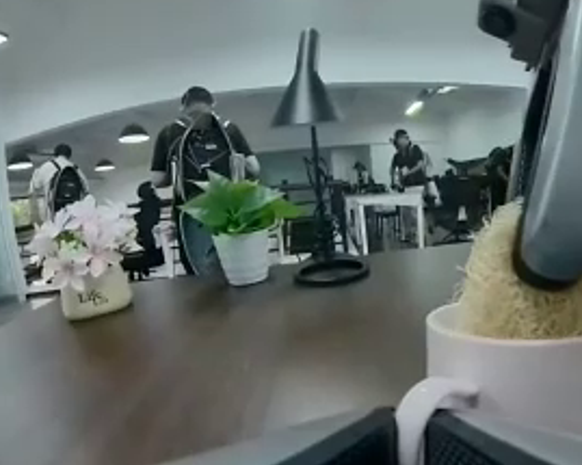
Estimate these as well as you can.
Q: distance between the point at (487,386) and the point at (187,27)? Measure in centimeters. ~412.3 cm
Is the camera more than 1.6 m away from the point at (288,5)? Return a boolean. true
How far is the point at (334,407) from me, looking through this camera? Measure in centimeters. ~22.3 cm
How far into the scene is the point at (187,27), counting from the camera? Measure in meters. ~3.334 m
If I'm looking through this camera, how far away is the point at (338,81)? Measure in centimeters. ~341.6 cm
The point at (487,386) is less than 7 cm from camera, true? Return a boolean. false
